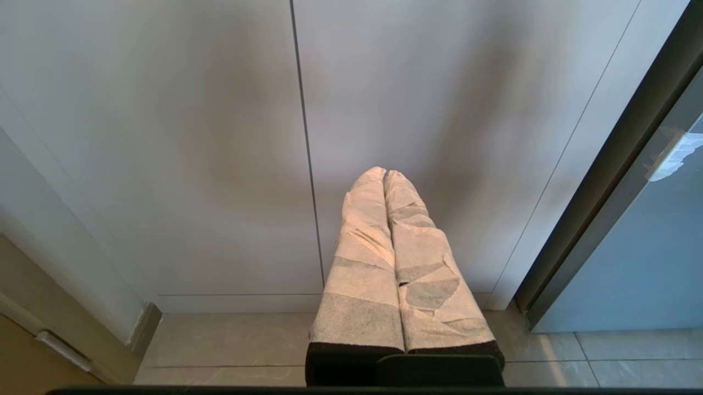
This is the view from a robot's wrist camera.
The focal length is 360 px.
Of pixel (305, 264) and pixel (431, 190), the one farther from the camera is pixel (305, 264).
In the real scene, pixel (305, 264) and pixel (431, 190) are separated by 33.9 cm, point to point.
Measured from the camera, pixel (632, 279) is 79.9 cm away.
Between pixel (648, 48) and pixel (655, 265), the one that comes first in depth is pixel (648, 48).
